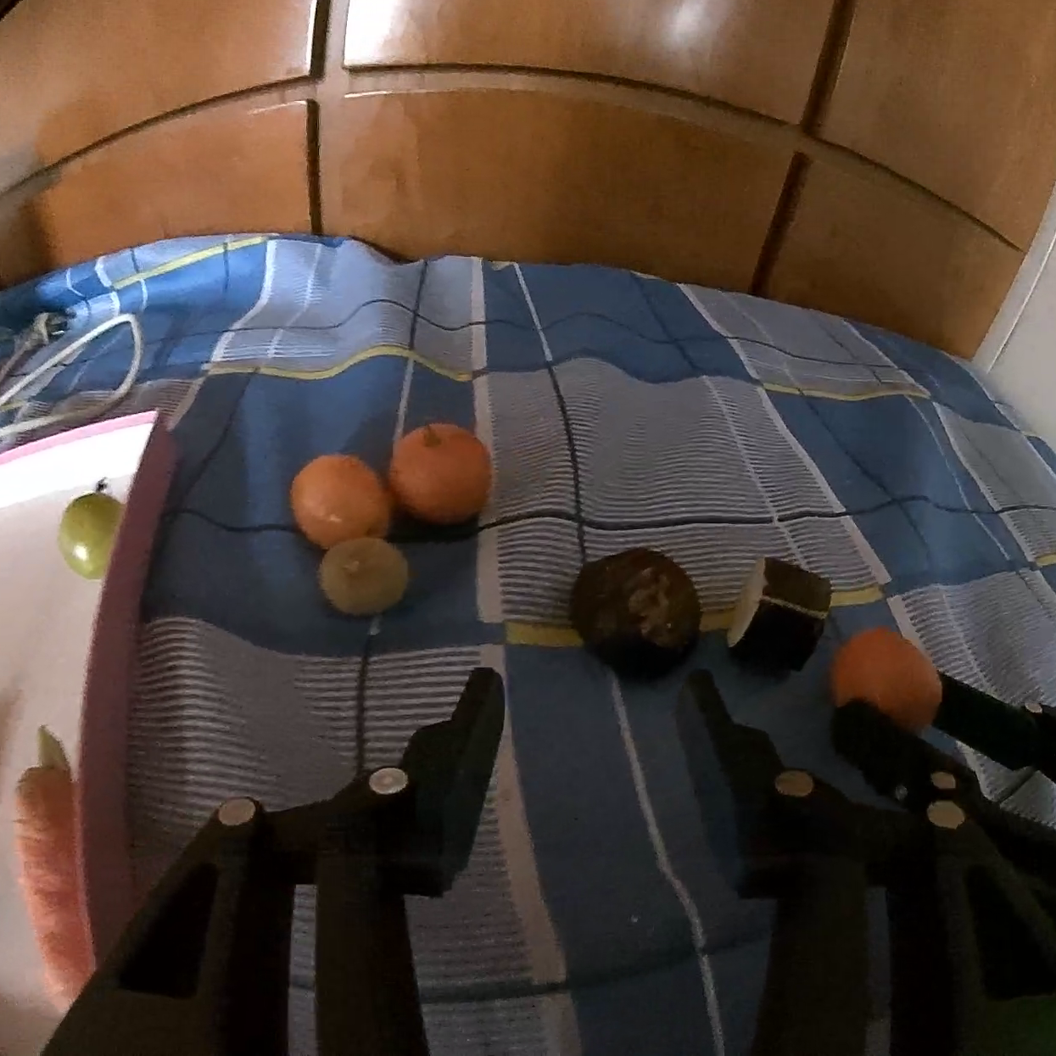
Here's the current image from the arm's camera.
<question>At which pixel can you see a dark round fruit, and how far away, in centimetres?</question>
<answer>[636, 611], 15.8cm</answer>
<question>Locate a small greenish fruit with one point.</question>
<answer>[362, 578]</answer>
